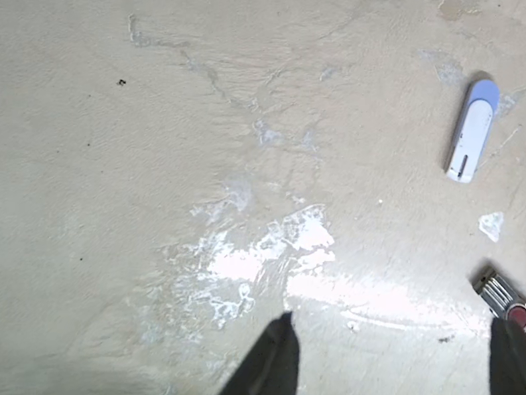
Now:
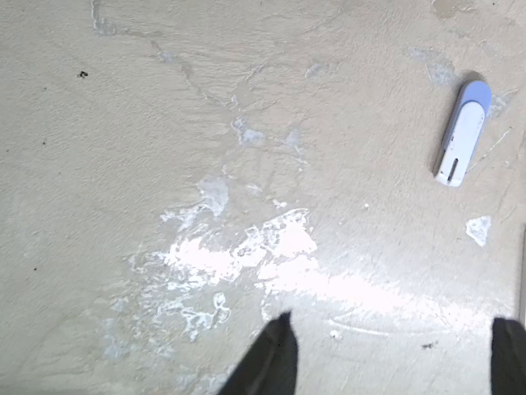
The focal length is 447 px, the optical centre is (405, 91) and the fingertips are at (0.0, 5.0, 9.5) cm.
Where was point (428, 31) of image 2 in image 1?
[436, 34]
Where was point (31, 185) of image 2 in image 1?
[77, 183]
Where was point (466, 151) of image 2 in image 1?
[475, 148]
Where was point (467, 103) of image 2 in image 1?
[475, 101]
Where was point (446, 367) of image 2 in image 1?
[463, 361]
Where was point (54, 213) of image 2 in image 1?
[97, 208]
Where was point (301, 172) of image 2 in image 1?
[318, 170]
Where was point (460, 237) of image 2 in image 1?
[473, 232]
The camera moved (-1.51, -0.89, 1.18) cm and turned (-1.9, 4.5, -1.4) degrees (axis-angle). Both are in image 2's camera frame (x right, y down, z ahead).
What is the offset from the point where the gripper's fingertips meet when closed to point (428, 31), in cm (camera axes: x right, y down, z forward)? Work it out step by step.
In image 1: (436, 34)
Lens distortion: small
With the camera's turn undone = (436, 34) rotated by (1.9, -4.5, 1.4) degrees = (402, 19)
Parallax in x = 402 - 428 = -26 px
Pixels from centre = 402 - 405 = -3 px
Depth = (focal length * move right - pixels from centre * move ahead) / parallax = (447 * (-1.51) - (-3) * 1.18) / (-26) = (-674.97 - (-3.54)) / (-26) = -671.43 / (-26) = 25.8 cm
Right of the camera ≈ 1.4 cm
Down from the camera ≈ -3.3 cm
From the fingertips = (right, down, depth) - fingertips = (1.4, -3.3, 25.8) - (0.0, 5.0, 9.5) = (1.4, -8.3, 16.3) cm
Between the fingers? no
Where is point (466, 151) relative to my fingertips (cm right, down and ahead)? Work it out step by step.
In image 1: (475, 148)
Lens distortion: small
With the camera's turn undone = (475, 148) rotated by (1.9, -4.5, 1.4) degrees = (438, 134)
Parallax in x = 438 - 466 = -28 px
Pixels from centre = 438 - 405 = 33 px
Depth = (focal length * move right - pixels from centre * move ahead) / parallax = (447 * (-1.51) - 33 * 1.18) / (-28) = (-674.97 - 38.94) / (-28) = -713.91 / (-28) = 25.5 cm
Right of the camera ≈ 3.5 cm
Down from the camera ≈ 3.2 cm
From the fingertips = (right, down, depth) - fingertips = (3.5, 3.2, 25.5) - (0.0, 5.0, 9.5) = (3.5, -1.8, 16.0) cm
Between the fingers? no
